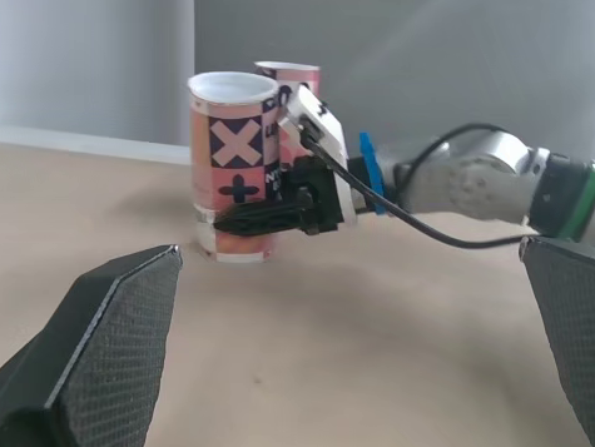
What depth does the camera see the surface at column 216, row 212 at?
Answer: 39.7 cm
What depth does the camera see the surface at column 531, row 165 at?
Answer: 34.5 cm
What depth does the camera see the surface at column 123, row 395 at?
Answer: 7.2 cm
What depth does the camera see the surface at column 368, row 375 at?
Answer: 29.9 cm
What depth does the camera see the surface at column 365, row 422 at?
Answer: 26.3 cm
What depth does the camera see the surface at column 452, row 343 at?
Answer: 33.3 cm
